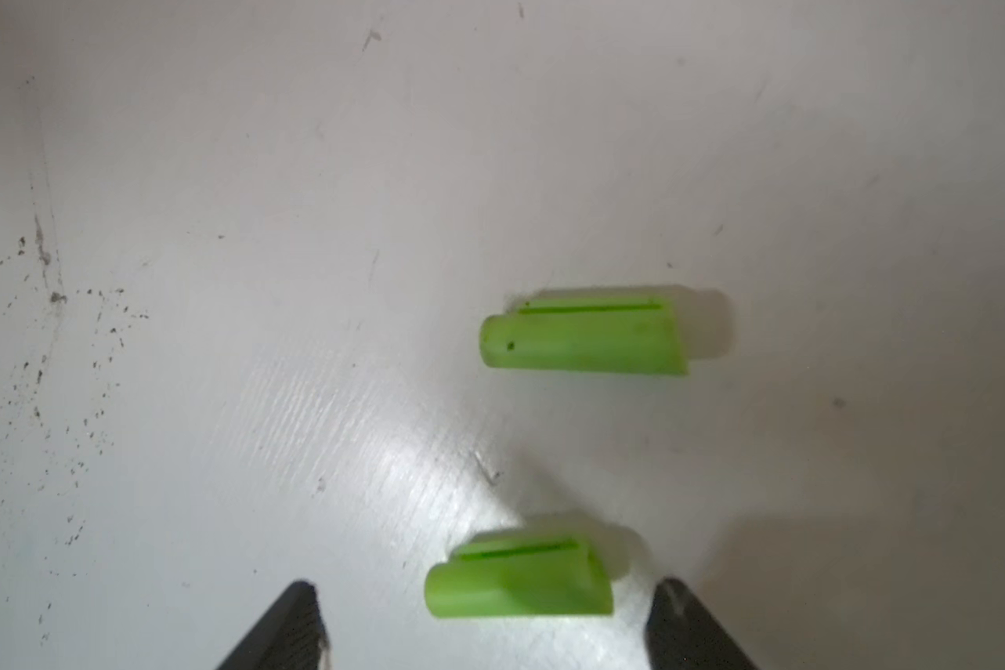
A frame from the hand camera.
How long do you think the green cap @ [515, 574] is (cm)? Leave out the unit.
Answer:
3.9
